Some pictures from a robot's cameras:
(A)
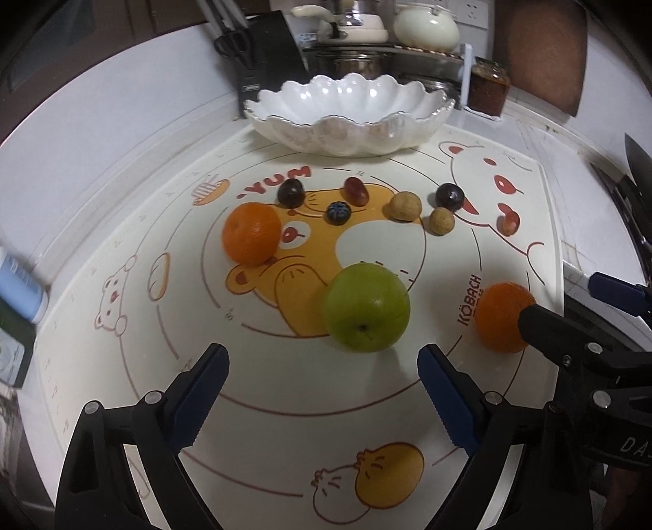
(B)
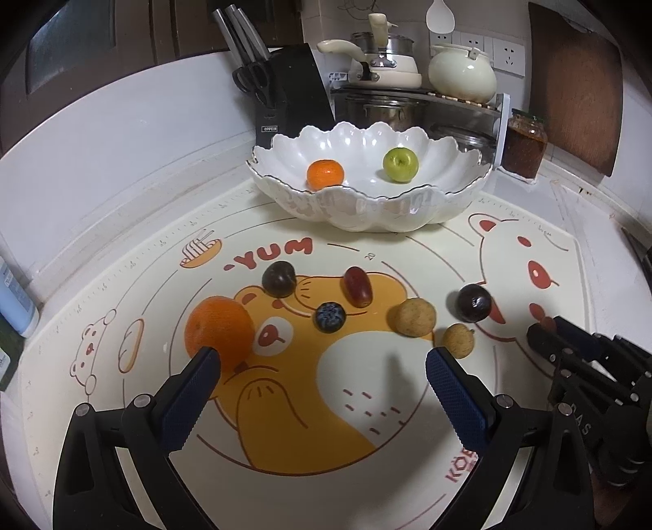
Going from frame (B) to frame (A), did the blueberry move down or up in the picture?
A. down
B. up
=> B
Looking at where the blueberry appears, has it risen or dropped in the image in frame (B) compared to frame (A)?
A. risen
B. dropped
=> B
